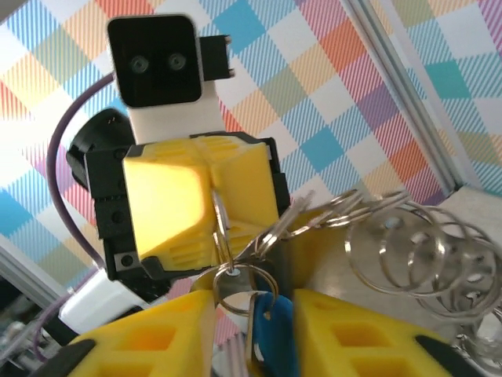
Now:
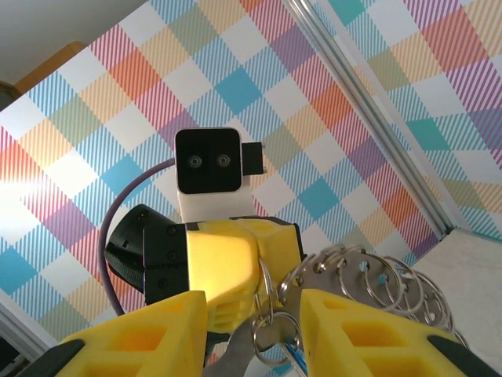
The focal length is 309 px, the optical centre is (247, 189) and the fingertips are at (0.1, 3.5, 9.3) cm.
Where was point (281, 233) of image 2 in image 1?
[246, 157]
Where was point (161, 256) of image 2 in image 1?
[111, 185]
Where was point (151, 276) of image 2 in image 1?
[103, 209]
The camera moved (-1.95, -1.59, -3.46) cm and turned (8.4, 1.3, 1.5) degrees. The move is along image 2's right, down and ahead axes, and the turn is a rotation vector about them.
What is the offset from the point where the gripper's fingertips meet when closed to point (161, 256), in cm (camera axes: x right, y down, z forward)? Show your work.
In image 1: (111, 185)
Lens distortion: small
Corrected for the turn = (111, 185) rotated by (-8.4, -1.3, -1.5) degrees = (102, 234)
Parallax in x = 102 - 161 = -59 px
Pixels from centre = 102 - 247 = -145 px
Depth = (focal length * move right - pixels from centre * move ahead) / parallax = (309 * (-1.95) - (-145) * (-3.46)) / (-59) = (-602.55 - 501.7) / (-59) = -1104.25 / (-59) = 18.7 cm
Right of the camera = (x - centre x) * depth / focal length = (161 - 247) * 18.7 / 309 = -5.2 cm
Down from the camera = (y - centre y) * depth / focal length = (256 - 189) * 18.7 / 309 = 4.1 cm
From the fingertips = (right, down, depth) - fingertips = (-5.2, 4.1, 18.7) - (0.1, 3.5, 9.3) = (-5.3, 0.6, 9.4) cm
Would the fingertips close on that exact spot? no
